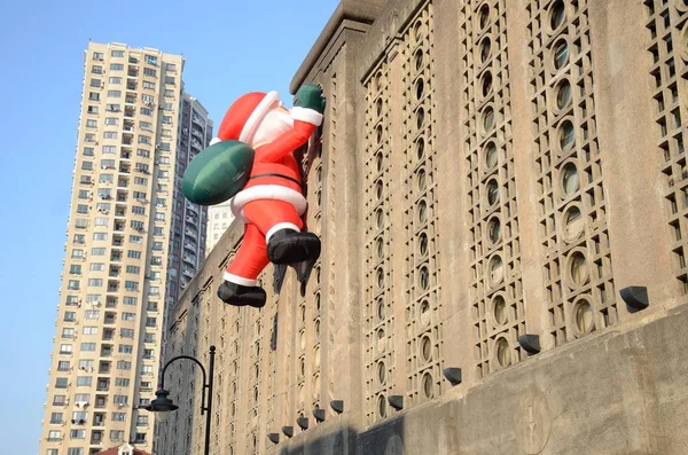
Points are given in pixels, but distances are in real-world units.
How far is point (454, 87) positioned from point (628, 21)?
5.95 meters

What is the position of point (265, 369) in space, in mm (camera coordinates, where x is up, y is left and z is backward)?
(-4673, 2582, -30531)

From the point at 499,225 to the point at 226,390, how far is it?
2148 cm

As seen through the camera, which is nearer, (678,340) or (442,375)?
(678,340)

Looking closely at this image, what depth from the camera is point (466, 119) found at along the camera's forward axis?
18828 mm

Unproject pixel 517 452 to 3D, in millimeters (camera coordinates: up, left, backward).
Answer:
(-3606, -2788, -14906)

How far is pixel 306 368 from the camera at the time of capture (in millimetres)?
25922

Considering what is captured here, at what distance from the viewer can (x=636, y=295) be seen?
12.8 metres

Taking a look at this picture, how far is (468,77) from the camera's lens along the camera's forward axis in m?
19.1

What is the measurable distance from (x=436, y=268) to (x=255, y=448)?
46.2 feet

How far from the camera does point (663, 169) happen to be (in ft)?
42.0

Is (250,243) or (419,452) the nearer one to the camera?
(419,452)

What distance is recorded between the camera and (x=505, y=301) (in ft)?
54.1

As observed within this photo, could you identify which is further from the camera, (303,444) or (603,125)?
(303,444)

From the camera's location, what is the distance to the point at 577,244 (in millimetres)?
14523

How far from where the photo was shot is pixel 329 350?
78.4 feet

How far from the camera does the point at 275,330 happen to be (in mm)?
29594

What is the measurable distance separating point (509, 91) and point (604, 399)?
654 cm

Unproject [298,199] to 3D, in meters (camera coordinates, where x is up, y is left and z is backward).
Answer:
(0.79, 1.30, -26.64)

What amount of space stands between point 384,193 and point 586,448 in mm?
10663

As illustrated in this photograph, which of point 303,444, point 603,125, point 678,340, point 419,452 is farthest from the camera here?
point 303,444

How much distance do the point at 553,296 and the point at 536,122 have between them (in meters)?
3.16

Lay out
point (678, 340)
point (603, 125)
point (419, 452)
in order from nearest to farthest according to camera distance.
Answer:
point (678, 340), point (603, 125), point (419, 452)
